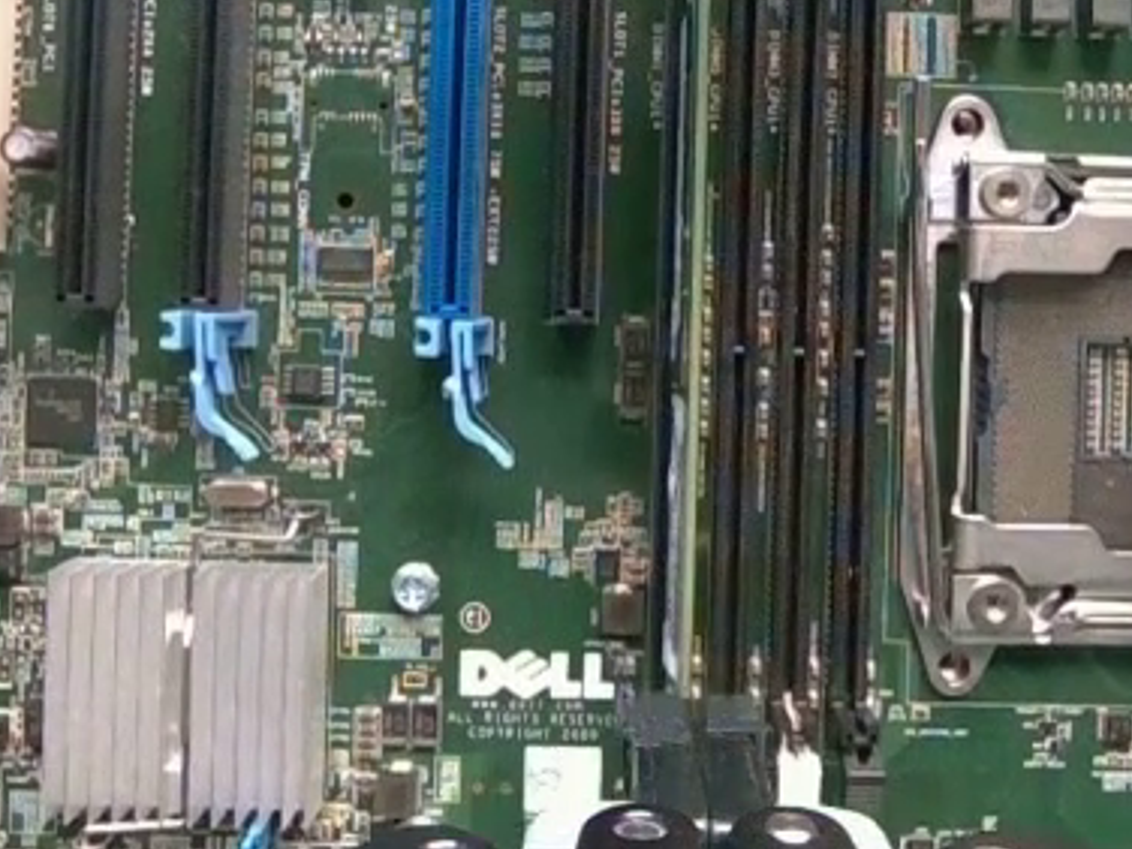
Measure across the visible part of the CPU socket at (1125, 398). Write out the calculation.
Real size ≈ 8.4 cm
Edge pixels: (1122, 645), (1129, 157)
Size in the image = √((1129 − 1122)² + (645 − 157)²) = 488 px
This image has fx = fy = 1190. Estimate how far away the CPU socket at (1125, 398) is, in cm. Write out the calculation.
Distance from the camera = focal length × real size ÷ size in the image = 1190 × 8.4 ÷ 488 = 20.5 cm
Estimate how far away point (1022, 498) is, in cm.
20.4
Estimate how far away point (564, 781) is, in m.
0.204
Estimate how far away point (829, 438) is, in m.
0.204
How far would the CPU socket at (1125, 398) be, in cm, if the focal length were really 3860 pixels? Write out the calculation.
Distance from the camera = focal length × real size ÷ size in the image = 3860 × 8.4 ÷ 488 = 66.4 cm
